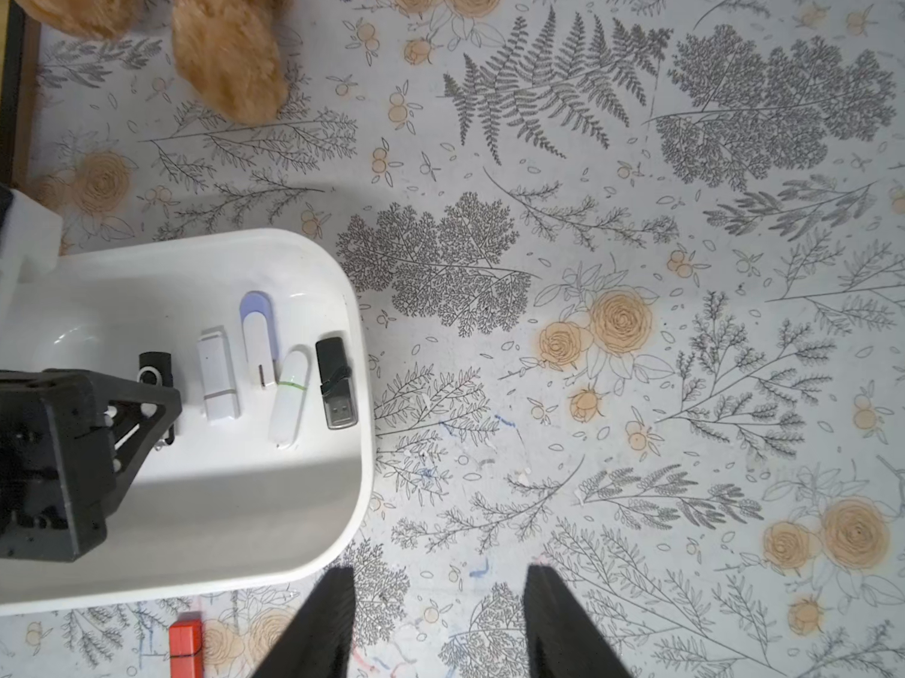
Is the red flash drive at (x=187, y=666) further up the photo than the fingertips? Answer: No.
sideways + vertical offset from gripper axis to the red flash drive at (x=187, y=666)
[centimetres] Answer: 15.7 centimetres left and 18.3 centimetres down.
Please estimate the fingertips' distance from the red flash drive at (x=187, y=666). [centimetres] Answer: About 25.4 centimetres.
